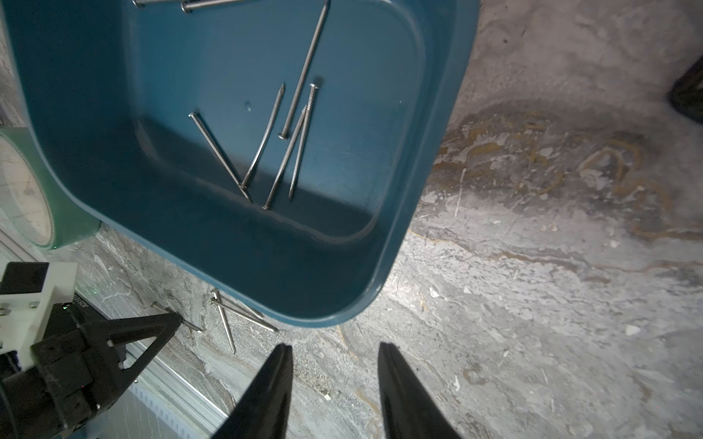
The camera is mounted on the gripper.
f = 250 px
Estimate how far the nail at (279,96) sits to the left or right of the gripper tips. Left by 43 mm
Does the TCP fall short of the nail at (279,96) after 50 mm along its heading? Yes
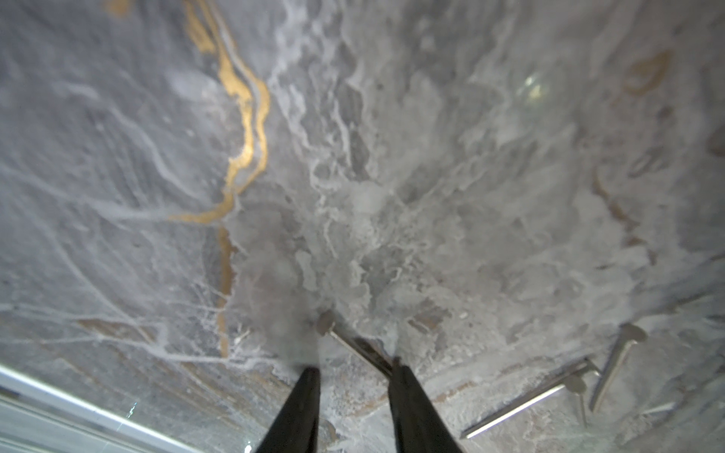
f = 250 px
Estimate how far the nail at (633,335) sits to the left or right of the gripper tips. Right by 111 mm
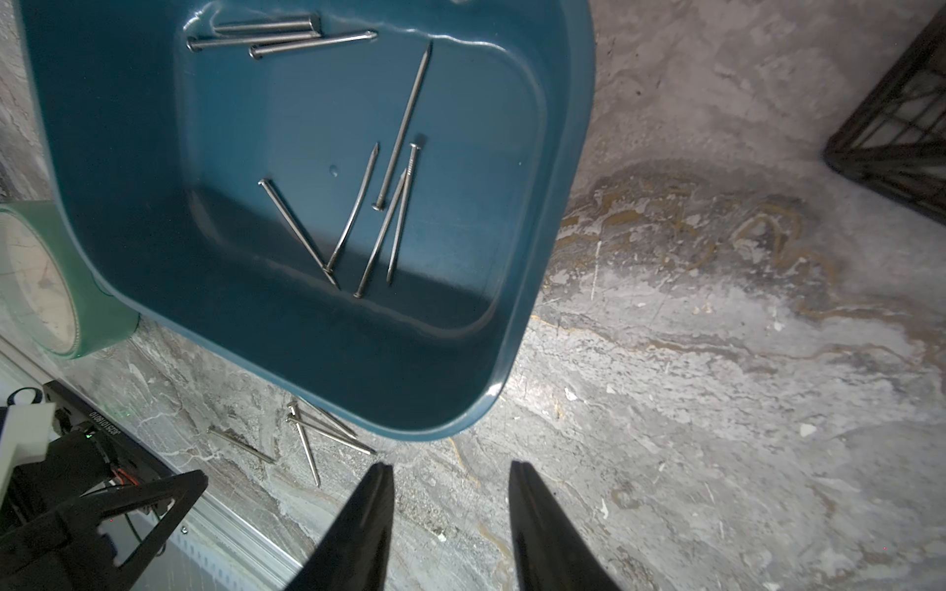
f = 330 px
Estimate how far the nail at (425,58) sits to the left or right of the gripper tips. Left by 20 mm
